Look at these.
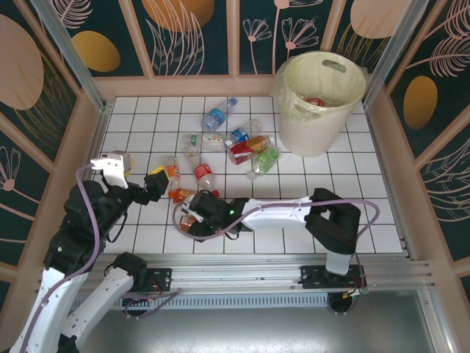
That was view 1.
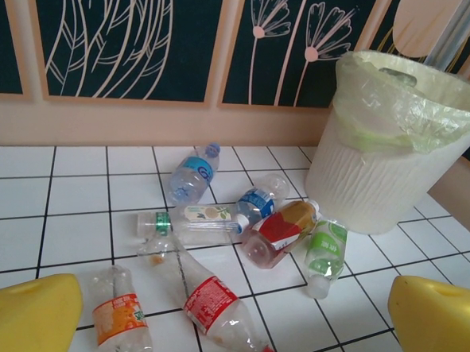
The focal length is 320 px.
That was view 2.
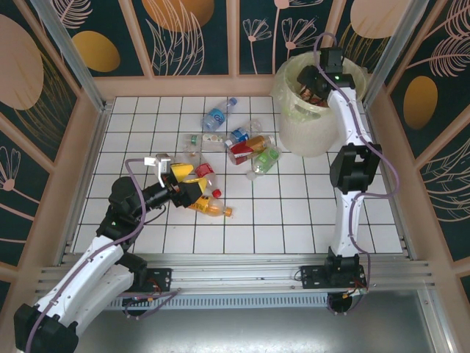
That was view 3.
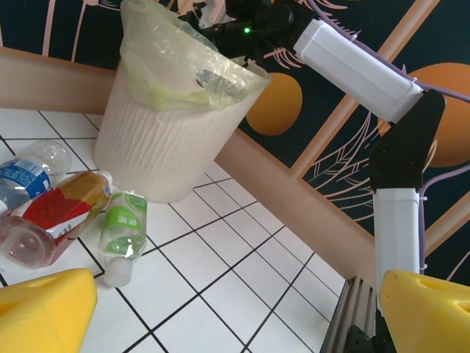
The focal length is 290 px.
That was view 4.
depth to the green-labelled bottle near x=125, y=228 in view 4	0.395 m
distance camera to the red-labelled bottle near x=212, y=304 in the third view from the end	0.395 m
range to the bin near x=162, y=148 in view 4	0.471 m
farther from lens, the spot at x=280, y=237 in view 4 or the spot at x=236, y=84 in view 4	the spot at x=280, y=237 in view 4
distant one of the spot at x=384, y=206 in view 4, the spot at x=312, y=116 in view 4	the spot at x=312, y=116 in view 4
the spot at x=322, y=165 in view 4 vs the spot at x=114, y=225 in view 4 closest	the spot at x=114, y=225 in view 4
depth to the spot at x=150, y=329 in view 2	0.409 m
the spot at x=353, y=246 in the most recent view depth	0.768 m
